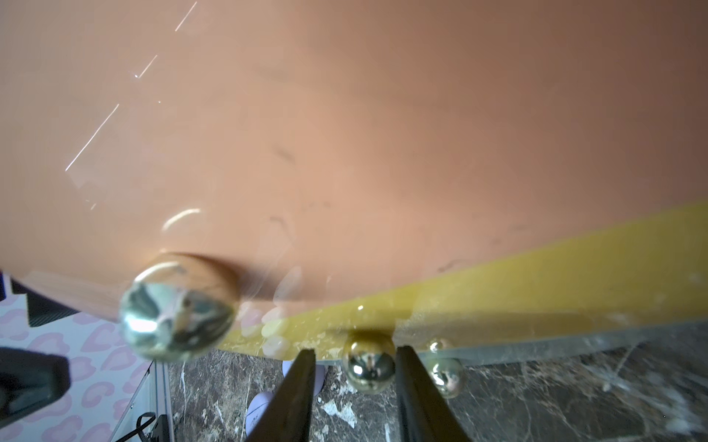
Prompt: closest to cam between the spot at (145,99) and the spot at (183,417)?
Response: Between the spot at (145,99) and the spot at (183,417), the one that comes first in depth is the spot at (145,99).

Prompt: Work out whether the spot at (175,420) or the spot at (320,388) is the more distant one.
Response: Between the spot at (175,420) and the spot at (320,388), the greater distance from the camera belongs to the spot at (175,420).

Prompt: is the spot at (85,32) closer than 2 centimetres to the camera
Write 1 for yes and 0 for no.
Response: 0

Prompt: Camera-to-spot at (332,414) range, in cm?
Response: The spot at (332,414) is at a depth of 25.5 centimetres.

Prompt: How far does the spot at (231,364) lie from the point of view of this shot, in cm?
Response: Seen from the camera, the spot at (231,364) lies at a depth of 41.0 centimetres.

